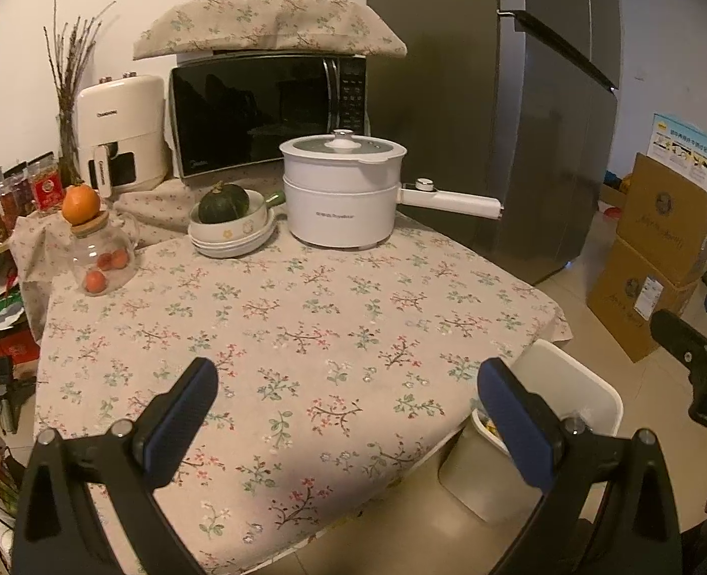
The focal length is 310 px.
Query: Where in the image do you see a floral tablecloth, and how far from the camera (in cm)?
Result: x=280, y=330, 39.6 cm
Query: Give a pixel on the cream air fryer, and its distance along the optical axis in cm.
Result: x=121, y=134, 47.7 cm
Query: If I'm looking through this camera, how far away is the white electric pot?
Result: roughly 48.6 cm
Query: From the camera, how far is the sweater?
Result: I'd need a view that shows the sweater, and this one doesn't.
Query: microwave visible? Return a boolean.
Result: true
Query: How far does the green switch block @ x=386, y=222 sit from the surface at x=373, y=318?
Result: I can't answer that: there isn't a green switch block in the photo.
